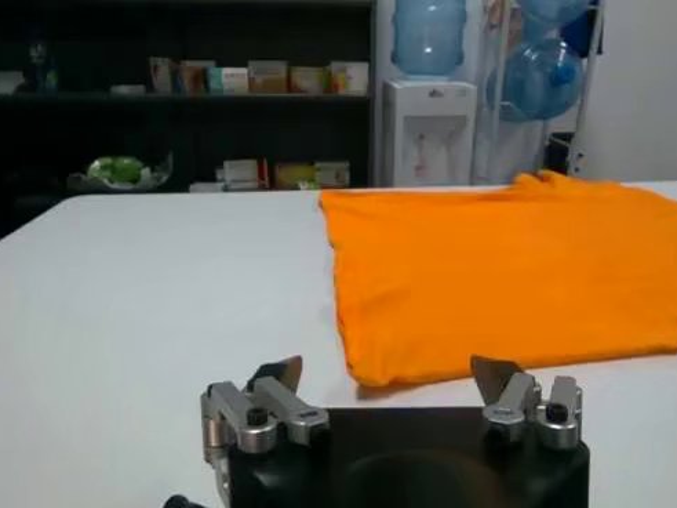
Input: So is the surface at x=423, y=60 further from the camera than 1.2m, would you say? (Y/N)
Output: Y
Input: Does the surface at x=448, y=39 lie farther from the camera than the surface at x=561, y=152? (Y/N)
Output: N
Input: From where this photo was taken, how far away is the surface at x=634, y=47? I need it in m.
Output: approximately 1.86m
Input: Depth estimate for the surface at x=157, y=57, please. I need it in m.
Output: approximately 1.82m
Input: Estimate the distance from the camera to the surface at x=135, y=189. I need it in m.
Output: approximately 1.76m
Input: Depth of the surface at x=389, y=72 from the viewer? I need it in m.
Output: approximately 1.77m
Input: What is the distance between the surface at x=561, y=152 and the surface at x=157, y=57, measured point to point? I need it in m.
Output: approximately 1.67m
